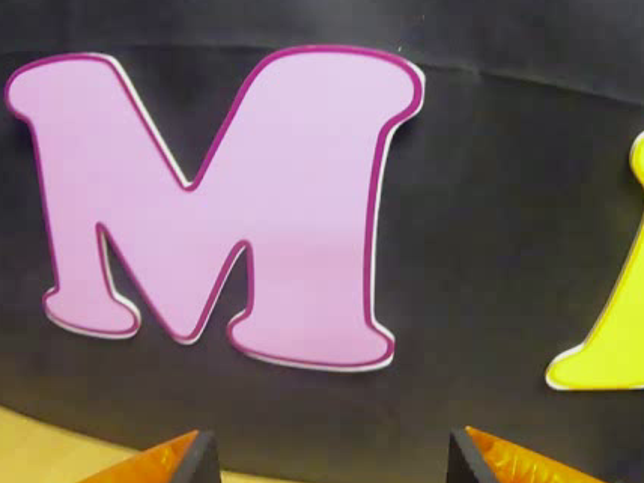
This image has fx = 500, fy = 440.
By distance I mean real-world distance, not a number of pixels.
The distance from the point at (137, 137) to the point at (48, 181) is 0.107 m.
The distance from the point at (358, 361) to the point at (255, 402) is 0.133 m.
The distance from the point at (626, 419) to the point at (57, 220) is 0.630 m.
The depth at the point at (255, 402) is 0.475 m.
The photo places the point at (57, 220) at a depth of 0.395 m.
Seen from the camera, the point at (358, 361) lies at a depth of 0.422 m.
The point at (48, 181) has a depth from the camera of 0.377 m.
